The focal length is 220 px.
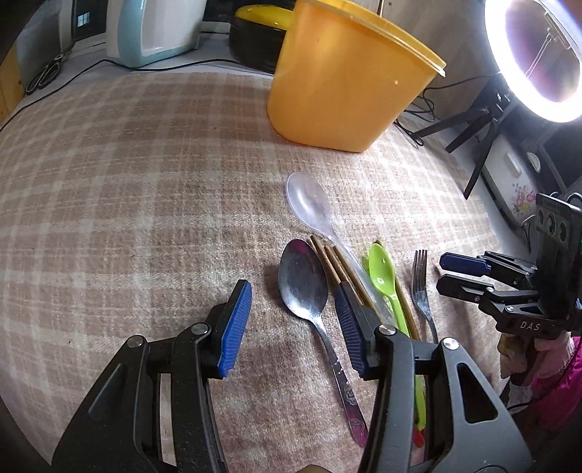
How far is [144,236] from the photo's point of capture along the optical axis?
124 millimetres

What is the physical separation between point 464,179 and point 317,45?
41.9cm

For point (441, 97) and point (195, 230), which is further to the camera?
point (441, 97)

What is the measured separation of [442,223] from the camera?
24.5cm

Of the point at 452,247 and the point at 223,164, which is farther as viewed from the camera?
the point at 452,247

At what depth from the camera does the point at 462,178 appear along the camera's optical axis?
0.354 m

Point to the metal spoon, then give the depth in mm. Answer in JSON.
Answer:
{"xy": [303, 287], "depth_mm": 140}

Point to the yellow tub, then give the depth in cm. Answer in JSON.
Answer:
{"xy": [345, 76], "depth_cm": 13.8}

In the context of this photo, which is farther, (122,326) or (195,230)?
(195,230)

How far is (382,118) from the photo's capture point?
0.188 metres

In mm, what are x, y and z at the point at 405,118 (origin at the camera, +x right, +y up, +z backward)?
(230, 227, -373)

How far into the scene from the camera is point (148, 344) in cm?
6.6

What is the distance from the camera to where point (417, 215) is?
0.230 metres

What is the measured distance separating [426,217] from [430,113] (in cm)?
50.2

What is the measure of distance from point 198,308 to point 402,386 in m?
0.112

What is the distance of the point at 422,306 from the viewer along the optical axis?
0.172 m

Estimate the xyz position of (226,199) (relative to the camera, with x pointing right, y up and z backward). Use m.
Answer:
(-0.047, 0.022, -0.157)

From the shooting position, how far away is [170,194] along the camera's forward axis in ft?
0.469

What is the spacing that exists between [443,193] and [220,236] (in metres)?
0.323
